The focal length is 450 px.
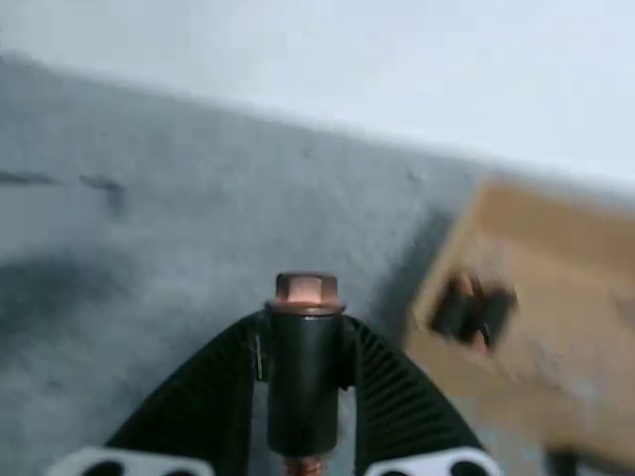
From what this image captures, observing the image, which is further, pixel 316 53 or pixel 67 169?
pixel 316 53

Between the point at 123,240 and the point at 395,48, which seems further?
the point at 395,48

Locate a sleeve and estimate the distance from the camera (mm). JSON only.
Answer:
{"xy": [302, 392], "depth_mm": 111}

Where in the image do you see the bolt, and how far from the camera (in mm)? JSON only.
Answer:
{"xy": [306, 290], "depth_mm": 117}

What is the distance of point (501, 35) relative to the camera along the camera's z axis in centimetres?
39.8

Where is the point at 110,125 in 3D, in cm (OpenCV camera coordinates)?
(-23.2, -12.0, 47.6)

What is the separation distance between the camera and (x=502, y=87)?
1.383 ft

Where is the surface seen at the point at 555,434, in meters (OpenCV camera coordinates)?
(0.100, 0.088, 0.200)

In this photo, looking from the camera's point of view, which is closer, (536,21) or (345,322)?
(345,322)

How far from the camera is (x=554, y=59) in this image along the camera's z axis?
0.40 metres

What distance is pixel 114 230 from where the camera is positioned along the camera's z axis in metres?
0.31

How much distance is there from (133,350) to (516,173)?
1.179 ft

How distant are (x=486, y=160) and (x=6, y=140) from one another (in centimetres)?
46.8

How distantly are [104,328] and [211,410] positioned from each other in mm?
182

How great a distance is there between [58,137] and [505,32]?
434 mm

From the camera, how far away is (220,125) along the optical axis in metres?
0.49

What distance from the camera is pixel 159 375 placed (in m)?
0.22

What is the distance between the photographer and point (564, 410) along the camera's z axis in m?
0.19

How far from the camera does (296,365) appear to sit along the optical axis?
11.0 cm
